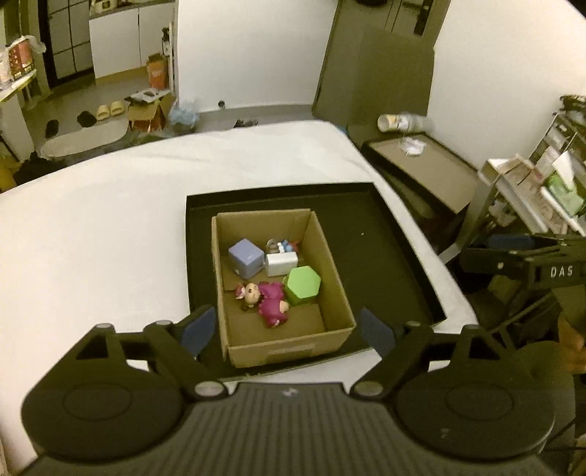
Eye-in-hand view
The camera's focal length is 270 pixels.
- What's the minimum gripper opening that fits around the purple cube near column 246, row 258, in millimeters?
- I'd put it at 51 millimeters.
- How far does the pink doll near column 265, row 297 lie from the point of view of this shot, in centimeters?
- Approximately 38.6 centimeters.
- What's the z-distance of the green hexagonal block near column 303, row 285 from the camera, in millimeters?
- About 386 millimeters.
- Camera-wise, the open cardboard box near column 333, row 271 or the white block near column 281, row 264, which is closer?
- Closer: the open cardboard box
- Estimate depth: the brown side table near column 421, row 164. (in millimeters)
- Around 727 millimeters.
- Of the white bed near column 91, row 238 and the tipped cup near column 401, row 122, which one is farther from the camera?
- My answer is the tipped cup.
